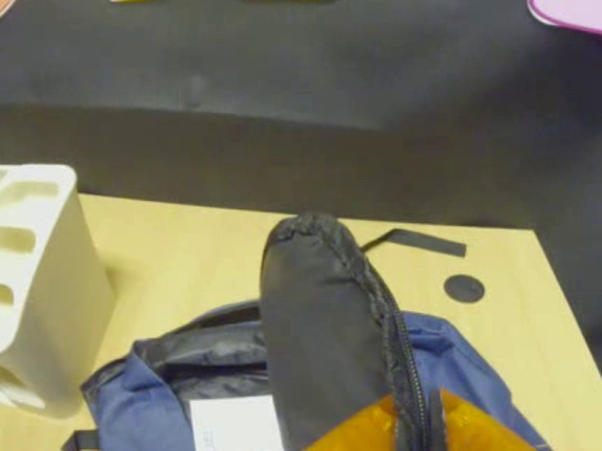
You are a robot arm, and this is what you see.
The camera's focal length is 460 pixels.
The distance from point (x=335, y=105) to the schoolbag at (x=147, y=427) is 484 millimeters.
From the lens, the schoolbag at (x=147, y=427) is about 385 millimeters away.
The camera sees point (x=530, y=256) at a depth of 637 millimeters.
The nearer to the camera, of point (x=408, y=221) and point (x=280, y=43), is point (x=280, y=43).
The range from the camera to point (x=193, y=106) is 634 millimeters.
